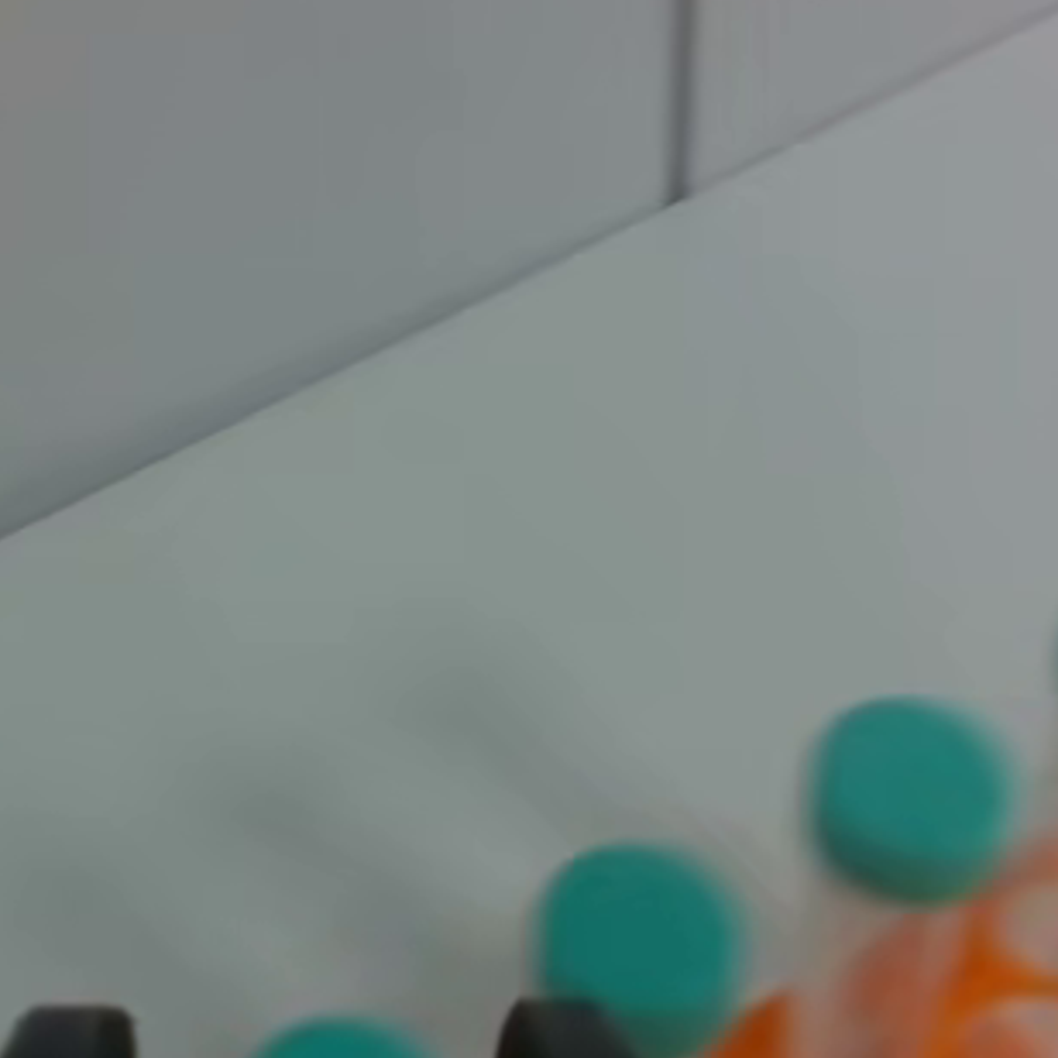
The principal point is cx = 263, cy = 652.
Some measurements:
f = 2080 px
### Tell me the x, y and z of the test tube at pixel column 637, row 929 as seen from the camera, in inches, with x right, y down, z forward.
[1.5, 1.1, 8.3]

